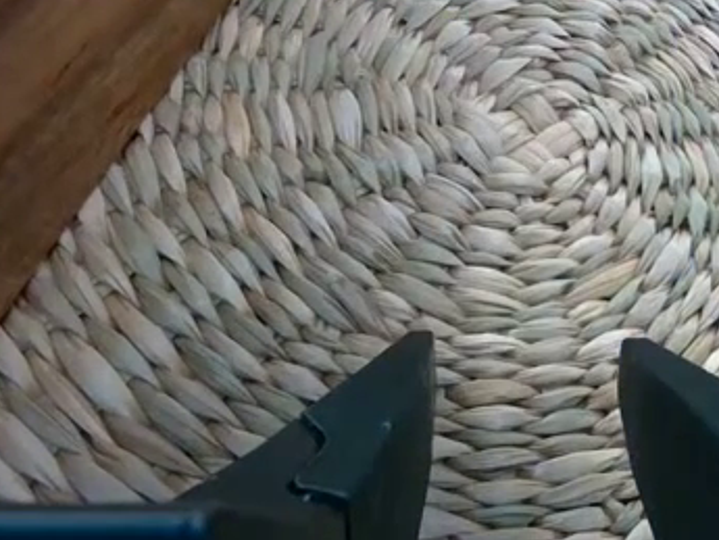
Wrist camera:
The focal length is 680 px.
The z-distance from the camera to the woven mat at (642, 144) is 5.6in.
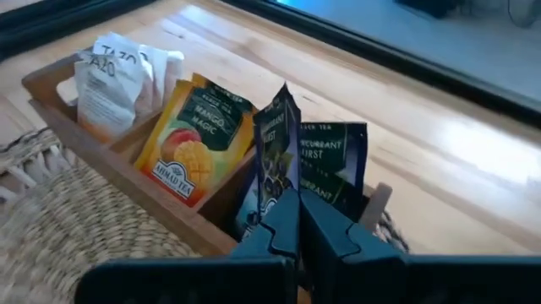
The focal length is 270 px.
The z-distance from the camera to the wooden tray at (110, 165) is 6.8in.
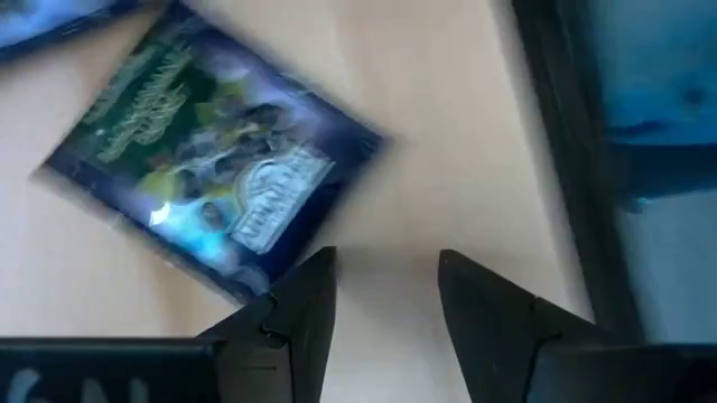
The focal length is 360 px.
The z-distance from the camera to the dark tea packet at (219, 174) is 3.9in.
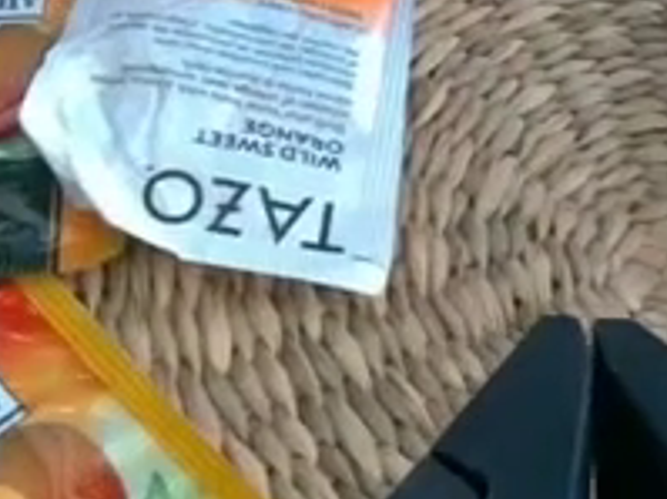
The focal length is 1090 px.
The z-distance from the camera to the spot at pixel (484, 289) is 7.9in.
